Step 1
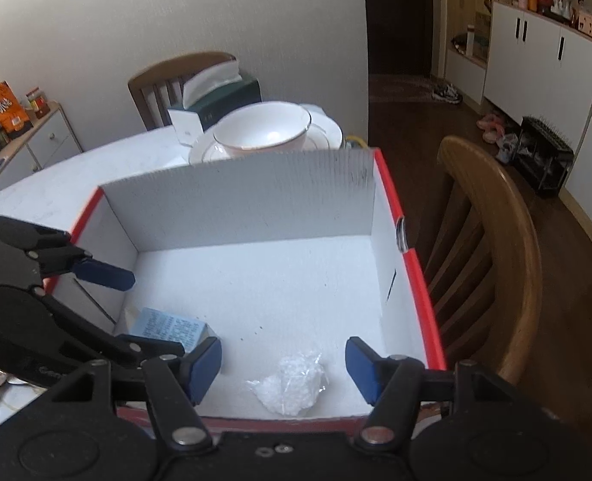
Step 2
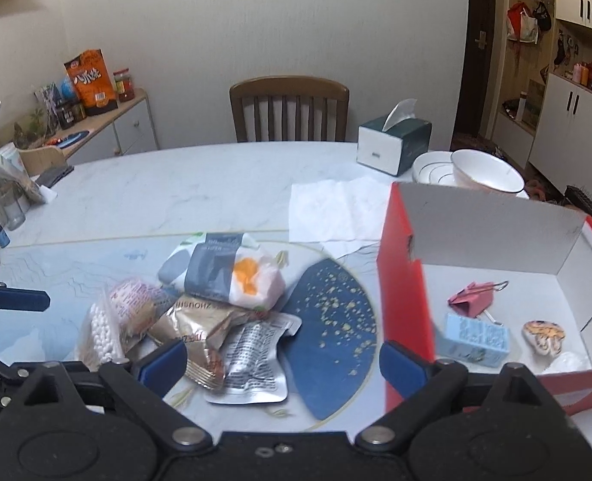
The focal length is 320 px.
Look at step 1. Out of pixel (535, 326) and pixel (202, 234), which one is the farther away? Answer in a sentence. Pixel (202, 234), it's more distant.
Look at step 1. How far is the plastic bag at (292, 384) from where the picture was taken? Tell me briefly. Depth: 0.211 metres.
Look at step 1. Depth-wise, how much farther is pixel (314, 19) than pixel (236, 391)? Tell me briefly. Around 0.741 metres deeper.
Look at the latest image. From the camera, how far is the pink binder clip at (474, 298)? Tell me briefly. Approximately 0.290 metres.
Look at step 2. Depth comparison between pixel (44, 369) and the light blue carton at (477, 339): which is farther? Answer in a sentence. The light blue carton at (477, 339) lies farther out.
